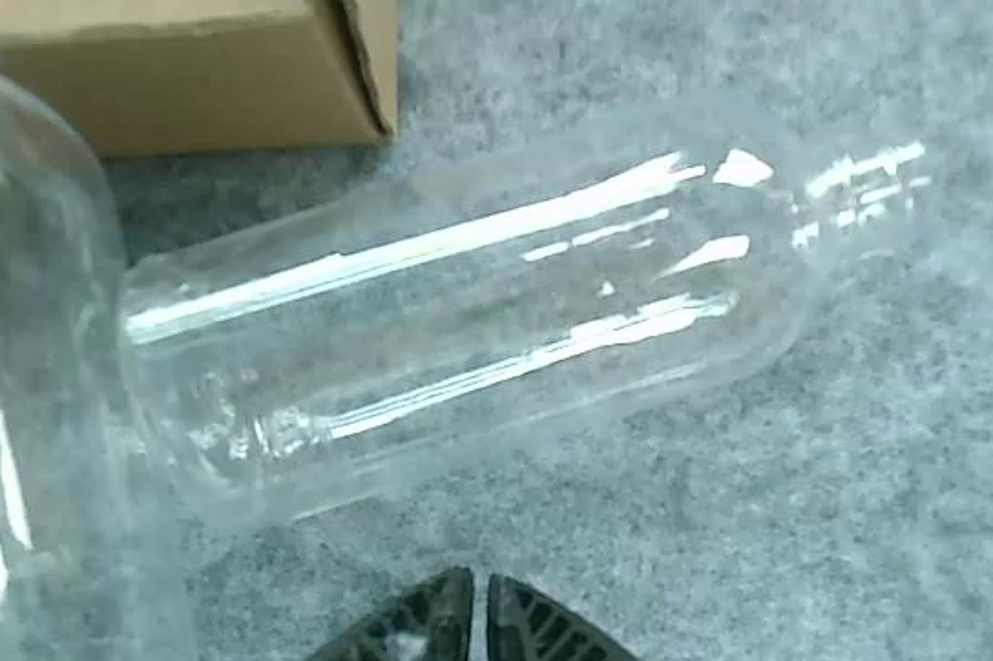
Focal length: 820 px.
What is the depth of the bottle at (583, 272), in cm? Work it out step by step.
Real span: about 14.0 cm
Edge pixels: (142, 413), (920, 166)
Apparent span = sqrt((920 - 142)^2 + (413 - 166)^2) = 816 px
Depth = focal length * real span / apparent span = 820 * 14.0 / 816 = 14.1 cm
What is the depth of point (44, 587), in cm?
13.9
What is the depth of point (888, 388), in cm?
13.8
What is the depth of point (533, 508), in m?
0.138
